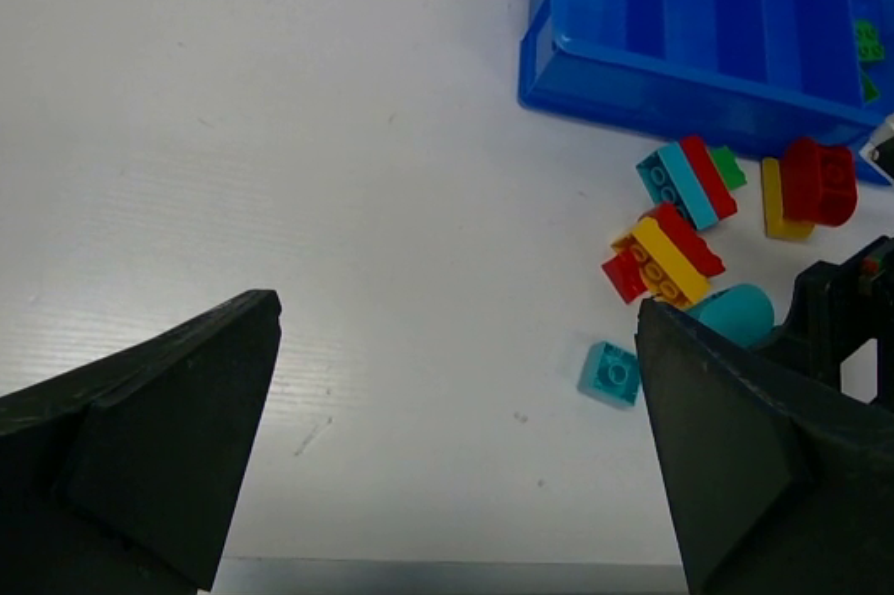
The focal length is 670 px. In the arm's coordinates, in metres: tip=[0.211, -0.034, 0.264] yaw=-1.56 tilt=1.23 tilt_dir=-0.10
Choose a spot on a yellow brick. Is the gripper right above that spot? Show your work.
Yellow brick: pixel (646, 231)
Going straight down, the gripper lands at: (344, 405)
Error right in the picture ≈ 0.185 m
Error up in the picture ≈ 0.114 m
Picture right, in the arm's axes = (cos(yaw), sin(yaw)) = (cos(-1.56), sin(-1.56)) = (0.011, -1.000)
Picture up, in the arm's axes = (-sin(yaw), cos(yaw)) = (1.000, 0.011)
Move = error right × picture right + error up × picture up = 0.185 × (0.011, -1.000) + 0.114 × (1.000, 0.011) = (0.116, -0.184) m
Target = tip + move = (0.211, -0.034) + (0.116, -0.184) = (0.327, -0.218) m
Distance to move = √(0.116² + (-0.184)²) = 0.218 m
Lined up (within 0.02 m)? 0.218 ≥ 0.02, so no
